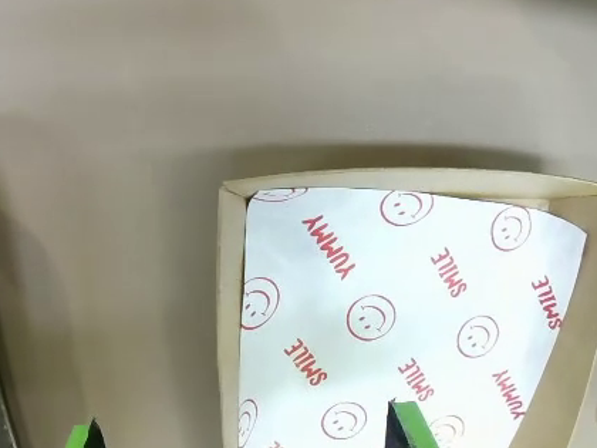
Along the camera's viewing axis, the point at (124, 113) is 15.7 centimetres out.
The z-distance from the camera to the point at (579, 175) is 18.6 centimetres.
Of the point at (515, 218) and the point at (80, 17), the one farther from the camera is the point at (515, 218).
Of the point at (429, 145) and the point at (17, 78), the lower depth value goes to the point at (17, 78).
